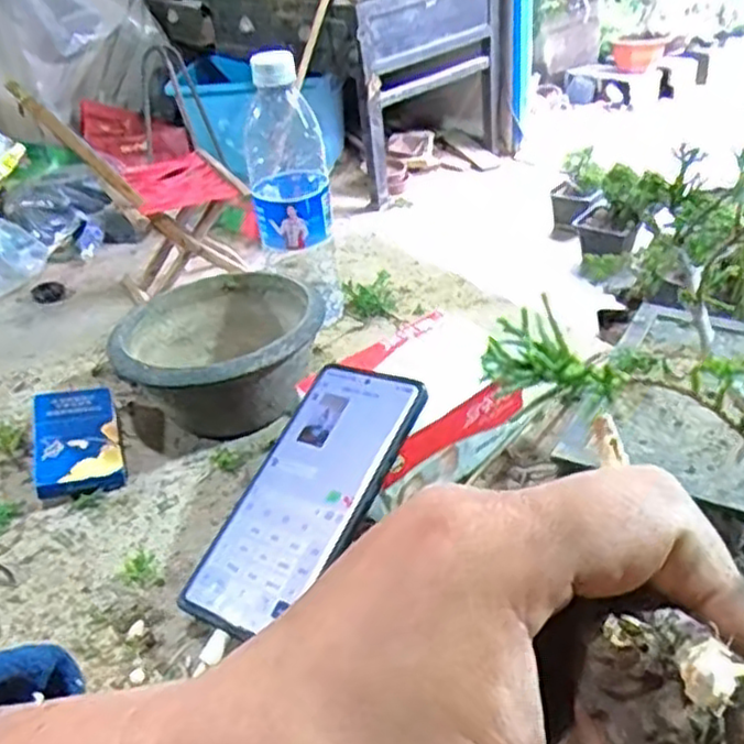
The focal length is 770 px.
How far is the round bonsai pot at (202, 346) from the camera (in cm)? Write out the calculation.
Edge pixels: (106, 354), (312, 354)
Actual size ~ 15.4 cm
Apparent size = 312 - 106 = 206 px
Distance from the camera = focal length * actual size / apparent size = 770 * 15.4 / 206 = 57.6 cm
